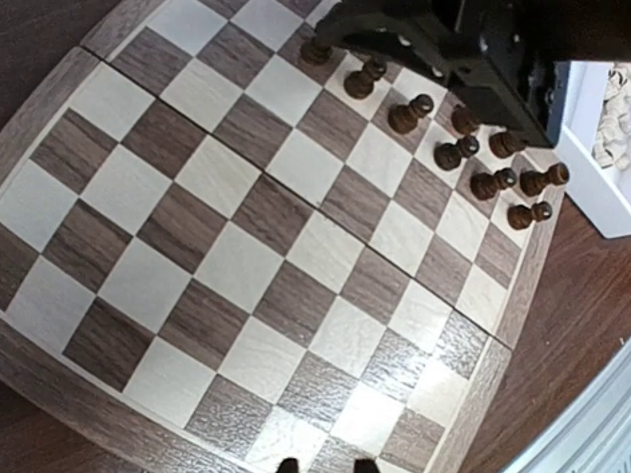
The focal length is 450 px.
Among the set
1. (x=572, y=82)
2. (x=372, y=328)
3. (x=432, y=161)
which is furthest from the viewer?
(x=572, y=82)

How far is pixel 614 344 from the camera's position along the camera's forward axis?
0.319m

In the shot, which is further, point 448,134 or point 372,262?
point 448,134

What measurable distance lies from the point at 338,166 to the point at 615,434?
0.333 meters

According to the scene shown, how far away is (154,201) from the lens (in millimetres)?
188

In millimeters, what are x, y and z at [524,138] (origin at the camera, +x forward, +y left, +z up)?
(136, -69, 33)

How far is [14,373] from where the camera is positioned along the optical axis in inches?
6.11

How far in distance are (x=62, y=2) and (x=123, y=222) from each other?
0.478 feet

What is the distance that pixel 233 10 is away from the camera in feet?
0.707

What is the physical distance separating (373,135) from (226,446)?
0.170 meters

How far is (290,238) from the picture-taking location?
8.14 inches

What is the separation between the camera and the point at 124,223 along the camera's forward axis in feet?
0.597

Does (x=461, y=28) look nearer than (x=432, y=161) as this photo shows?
Yes

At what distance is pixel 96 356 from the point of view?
0.169 m

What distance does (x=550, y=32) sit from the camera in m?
0.110

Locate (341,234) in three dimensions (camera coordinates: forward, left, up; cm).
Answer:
(21.6, -1.3, 0.1)

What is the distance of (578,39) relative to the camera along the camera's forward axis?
105mm

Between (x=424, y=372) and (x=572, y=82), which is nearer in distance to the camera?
(x=424, y=372)

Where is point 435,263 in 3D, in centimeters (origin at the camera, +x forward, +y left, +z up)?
(23.3, -6.3, -1.4)

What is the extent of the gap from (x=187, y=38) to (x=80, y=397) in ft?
0.572

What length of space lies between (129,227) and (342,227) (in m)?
0.100

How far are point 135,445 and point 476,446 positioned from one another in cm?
20.5

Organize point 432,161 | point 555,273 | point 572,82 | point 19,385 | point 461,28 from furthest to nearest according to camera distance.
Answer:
point 572,82 > point 555,273 > point 432,161 > point 19,385 > point 461,28
